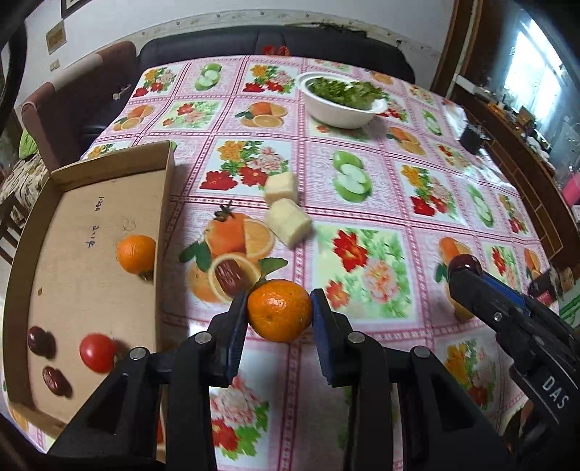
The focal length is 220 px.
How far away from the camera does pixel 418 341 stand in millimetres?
151

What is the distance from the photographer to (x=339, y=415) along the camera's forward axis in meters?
0.121

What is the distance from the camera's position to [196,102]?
0.329 metres

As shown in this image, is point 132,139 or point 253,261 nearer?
point 253,261

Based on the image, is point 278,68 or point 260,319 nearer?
point 260,319

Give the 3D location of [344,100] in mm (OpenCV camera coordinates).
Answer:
(100, -208, 284)

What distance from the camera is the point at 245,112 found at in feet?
1.043

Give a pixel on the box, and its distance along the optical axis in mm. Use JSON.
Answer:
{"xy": [86, 253], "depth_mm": 165}

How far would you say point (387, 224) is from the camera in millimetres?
217

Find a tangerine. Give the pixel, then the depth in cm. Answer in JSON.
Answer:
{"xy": [279, 311], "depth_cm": 9.9}

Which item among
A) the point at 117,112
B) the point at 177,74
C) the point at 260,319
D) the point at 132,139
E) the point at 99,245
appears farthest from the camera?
the point at 117,112

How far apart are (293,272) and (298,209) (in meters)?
0.053

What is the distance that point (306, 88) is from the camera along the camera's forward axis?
281 millimetres

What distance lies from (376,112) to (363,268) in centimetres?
22.1

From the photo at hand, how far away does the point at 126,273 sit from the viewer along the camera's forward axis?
163 mm

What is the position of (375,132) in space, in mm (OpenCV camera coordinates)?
(161, -176, 317)

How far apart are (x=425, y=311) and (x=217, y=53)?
4.934ft

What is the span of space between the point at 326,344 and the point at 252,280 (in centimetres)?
10.5

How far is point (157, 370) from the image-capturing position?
6.4 centimetres
